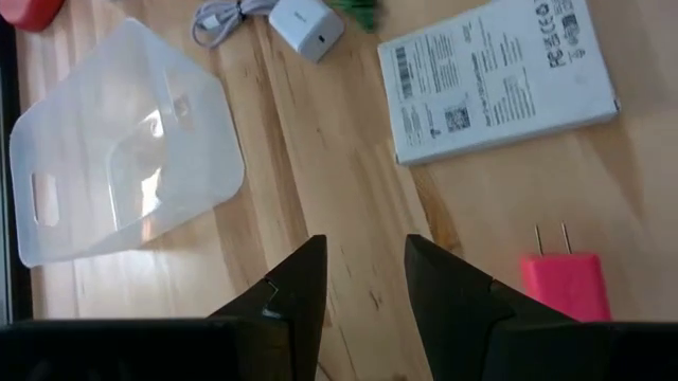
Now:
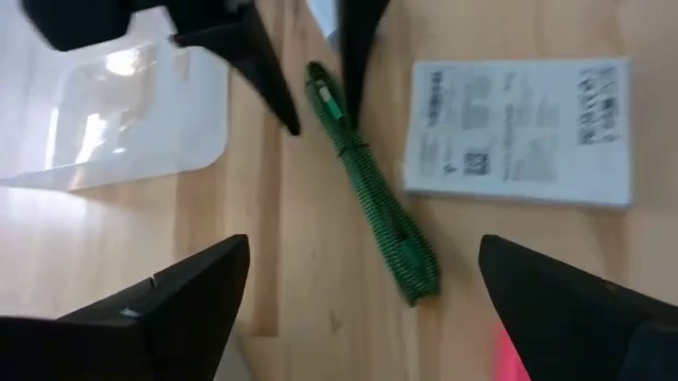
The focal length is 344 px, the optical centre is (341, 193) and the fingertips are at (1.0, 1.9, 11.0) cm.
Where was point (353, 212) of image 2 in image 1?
[360, 197]
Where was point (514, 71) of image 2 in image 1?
[470, 20]
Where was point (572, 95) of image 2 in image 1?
[533, 22]
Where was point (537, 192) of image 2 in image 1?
[523, 127]
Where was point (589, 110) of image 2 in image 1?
[552, 32]
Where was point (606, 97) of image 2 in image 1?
[564, 15]
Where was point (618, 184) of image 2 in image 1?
[600, 94]
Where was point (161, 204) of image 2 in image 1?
[207, 239]
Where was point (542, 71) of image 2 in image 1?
[497, 10]
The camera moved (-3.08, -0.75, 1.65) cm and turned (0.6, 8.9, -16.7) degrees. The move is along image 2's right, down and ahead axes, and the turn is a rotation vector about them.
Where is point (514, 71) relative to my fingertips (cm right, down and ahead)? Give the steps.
Same point in image 1: (470, 20)
Lens distortion: small
Corrected for the turn = (470, 20) rotated by (-0.6, -8.9, 16.7) degrees = (453, 68)
Parallax in x = 453 − 514 = -61 px
Pixels from centre = 453 − 341 = 112 px
Depth = (focal length × move right − pixels from centre × move ahead) / parallax = (344 × (-3.08) − 112 × 1.65) / (-61) = (-1059.52 − 184.8) / (-61) = -1244.32 / (-61) = 20.4 cm
Right of the camera = (x − centre x) × depth / focal length = (514 − 341) × 20.4 / 344 = 10.3 cm
Down from the camera = (y − centre y) × depth / focal length = (71 − 193) × 20.4 / 344 = -7.2 cm
Offset = (right, down, depth) − fingertips = (10.3, -7.2, 20.4) − (1.0, 1.9, 11.0) = (9.3, -9.1, 9.4) cm
Would closing now pinch that exact spot? no
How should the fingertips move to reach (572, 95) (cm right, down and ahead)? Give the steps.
Same point in image 1: (533, 22)
Lens distortion: small
Corrected for the turn = (533, 22) rotated by (-0.6, -8.9, 16.7) degrees = (504, 89)
Parallax in x = 504 − 572 = -68 px
Pixels from centre = 504 − 341 = 163 px
Depth = (focal length × move right − pixels from centre × move ahead) / parallax = (344 × (-3.08) − 163 × 1.65) / (-68) = (-1059.52 − 268.95) / (-68) = -1328.47 / (-68) = 19.5 cm
Right of the camera = (x − centre x) × depth / focal length = (572 − 341) × 19.5 / 344 = 13.1 cm
Down from the camera = (y − centre y) × depth / focal length = (95 − 193) × 19.5 / 344 = -5.6 cm
Offset = (right, down, depth) − fingertips = (13.1, -5.6, 19.5) − (1.0, 1.9, 11.0) = (12.1, -7.5, 8.5) cm
Would closing now pinch that exact spot? no
